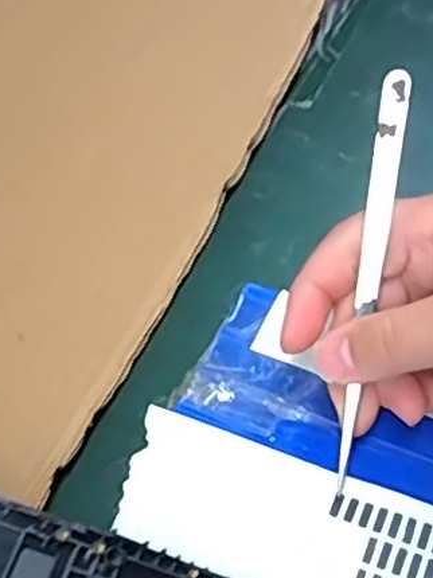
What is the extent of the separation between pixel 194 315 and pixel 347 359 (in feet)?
0.29

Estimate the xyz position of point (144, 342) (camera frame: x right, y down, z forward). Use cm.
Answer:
(-2.6, 2.1, 29.4)

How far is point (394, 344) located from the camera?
218 mm

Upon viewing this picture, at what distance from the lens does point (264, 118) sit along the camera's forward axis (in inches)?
13.59

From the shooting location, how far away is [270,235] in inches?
12.71

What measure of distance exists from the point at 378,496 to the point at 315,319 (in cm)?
6.4

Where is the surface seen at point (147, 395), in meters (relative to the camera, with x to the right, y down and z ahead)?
(-0.025, 0.040, 0.282)

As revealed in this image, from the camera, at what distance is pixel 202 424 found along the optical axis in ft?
0.86

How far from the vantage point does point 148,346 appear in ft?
0.96

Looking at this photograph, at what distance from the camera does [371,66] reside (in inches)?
14.57

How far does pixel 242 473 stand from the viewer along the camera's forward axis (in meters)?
0.25

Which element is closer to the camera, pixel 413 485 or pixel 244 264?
pixel 413 485

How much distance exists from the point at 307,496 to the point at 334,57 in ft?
0.75

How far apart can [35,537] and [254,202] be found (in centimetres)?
18.0

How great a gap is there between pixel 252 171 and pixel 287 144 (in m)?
0.02

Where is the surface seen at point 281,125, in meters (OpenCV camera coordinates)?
(0.031, -0.073, 0.357)

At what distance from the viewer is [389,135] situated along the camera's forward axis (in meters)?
0.24

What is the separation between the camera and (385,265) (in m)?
0.24
